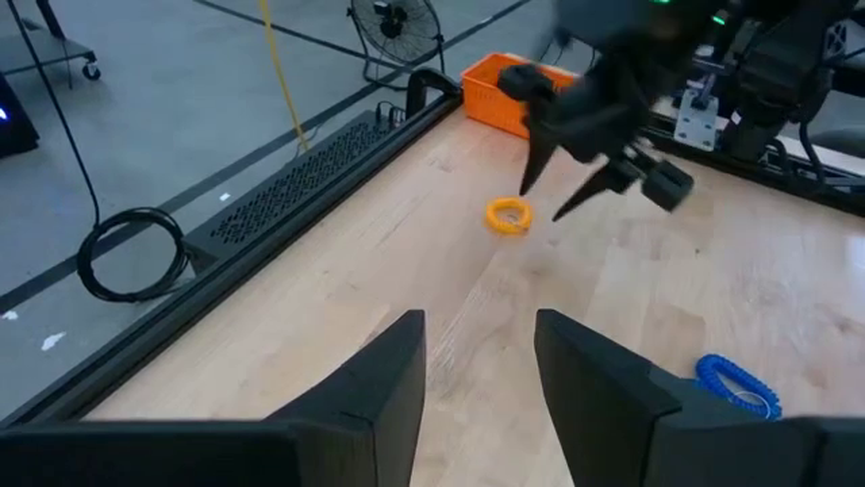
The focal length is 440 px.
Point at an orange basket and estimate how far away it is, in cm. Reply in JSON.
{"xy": [491, 107], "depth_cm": 56.1}
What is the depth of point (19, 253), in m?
1.385
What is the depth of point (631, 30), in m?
0.252
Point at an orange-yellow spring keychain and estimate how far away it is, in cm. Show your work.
Pixel: (506, 227)
Endpoints: (487, 216), (531, 216)
Span in pixels = 531 - 487 = 44 px
Real span ≈ 4.6 cm
Depth = focal length * real span / span in pixels = 440 * 4.6 / 44 = 46.0 cm
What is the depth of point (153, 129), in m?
1.980
